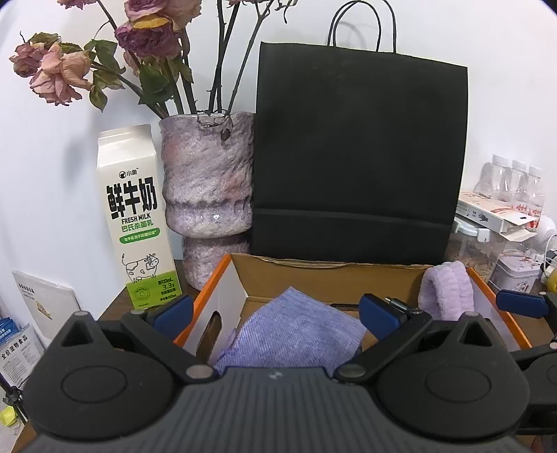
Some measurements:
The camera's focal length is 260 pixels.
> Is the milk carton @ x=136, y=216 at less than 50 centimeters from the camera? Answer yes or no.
Yes.
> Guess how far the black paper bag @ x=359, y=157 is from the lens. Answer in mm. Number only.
269
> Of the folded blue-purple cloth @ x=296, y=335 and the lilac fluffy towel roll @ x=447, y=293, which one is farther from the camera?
lilac fluffy towel roll
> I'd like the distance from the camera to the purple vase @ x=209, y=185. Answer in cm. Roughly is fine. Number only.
28
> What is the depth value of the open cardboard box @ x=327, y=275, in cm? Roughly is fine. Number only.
31
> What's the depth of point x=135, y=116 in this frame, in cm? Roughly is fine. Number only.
37
